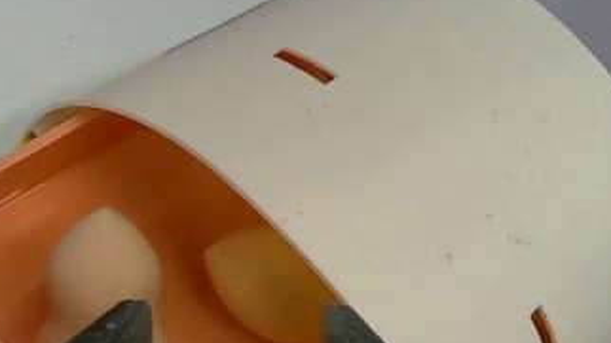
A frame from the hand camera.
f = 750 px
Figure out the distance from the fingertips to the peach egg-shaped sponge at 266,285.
~8.6 cm
